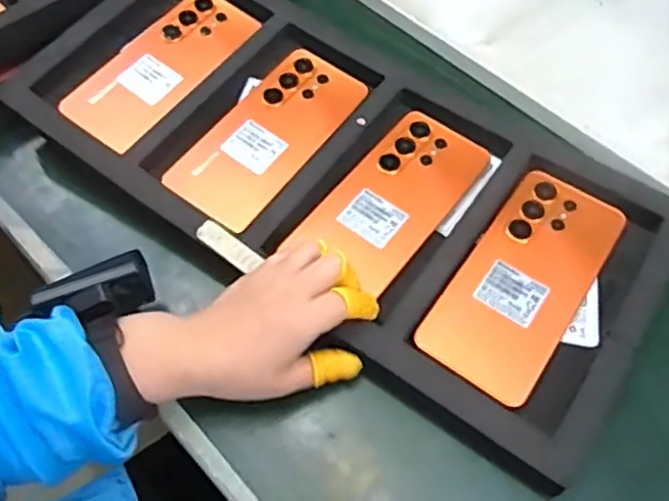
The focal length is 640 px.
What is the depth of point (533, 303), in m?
0.423
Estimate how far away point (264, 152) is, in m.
0.495
